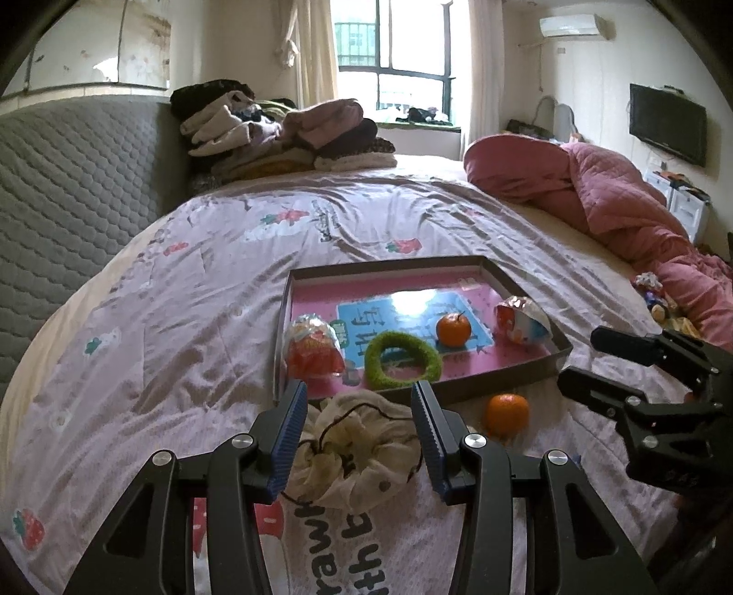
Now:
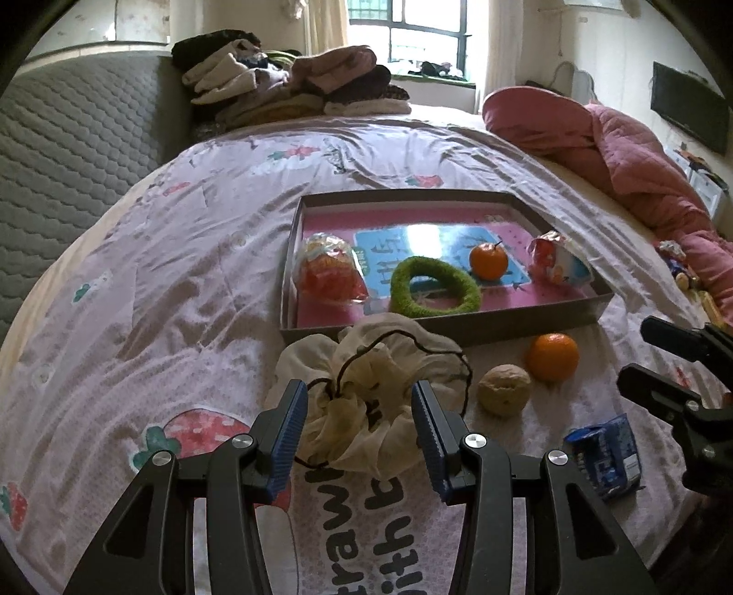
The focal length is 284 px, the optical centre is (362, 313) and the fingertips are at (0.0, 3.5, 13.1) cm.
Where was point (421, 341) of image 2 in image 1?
[385, 410]
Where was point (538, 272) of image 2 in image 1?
[500, 334]
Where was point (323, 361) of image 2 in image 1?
[308, 426]
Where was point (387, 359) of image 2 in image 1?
[358, 424]
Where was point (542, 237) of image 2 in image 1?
[503, 304]
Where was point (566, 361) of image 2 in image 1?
[517, 417]
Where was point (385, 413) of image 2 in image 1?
[358, 465]
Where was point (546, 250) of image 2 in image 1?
[506, 316]
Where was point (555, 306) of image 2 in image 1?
[512, 368]
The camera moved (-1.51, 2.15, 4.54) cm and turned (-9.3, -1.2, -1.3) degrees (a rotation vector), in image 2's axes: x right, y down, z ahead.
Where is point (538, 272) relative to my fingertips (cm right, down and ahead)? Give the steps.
Same point in image 1: (500, 334)
Lens distortion: too large to triangulate
Depth by eye ≈ 24.5 cm
Right of the camera ≈ 17.8 cm
Down from the camera ≈ -4.2 cm
Offset = (right, down, depth) - fingertips = (17.8, -4.2, 24.5) - (0.0, 3.5, 13.1) = (17.8, -7.7, 11.4) cm
Between the fingers? no
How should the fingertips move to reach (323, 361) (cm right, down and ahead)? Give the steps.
Same point in image 1: (308, 426)
Lens distortion: too large to triangulate
Depth by eye ≈ 14.3 cm
Right of the camera = (x - centre x) × depth / focal length = (323 - 362) × 14.3 / 284 = -2.0 cm
Down from the camera = (y - centre y) × depth / focal length = (361 - 313) × 14.3 / 284 = 2.4 cm
Offset = (right, down, depth) - fingertips = (-2.0, 2.4, 14.3) - (0.0, 3.5, 13.1) = (-2.0, -1.1, 1.2) cm
Between the fingers? maybe
